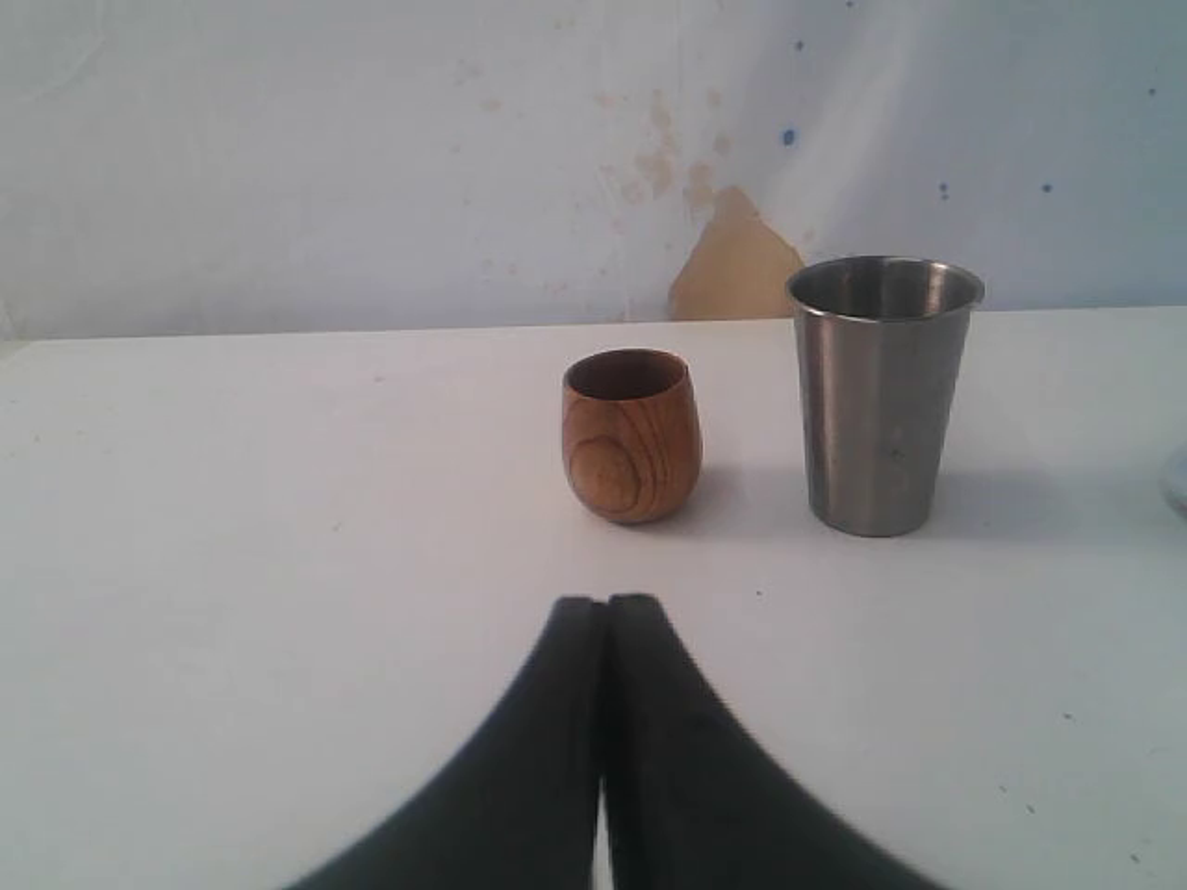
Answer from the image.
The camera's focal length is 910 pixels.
What does the wooden cup measure across in cm? Return JSON.
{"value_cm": 7.0}

What's the 3D distance the steel tumbler seen at column 885, row 394 to the wooden cup seen at column 631, row 436 in cm? Return JSON.
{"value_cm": 11.9}

What's the depth of the wooden cup in this frame in cm? Return JSON.
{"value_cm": 44.3}

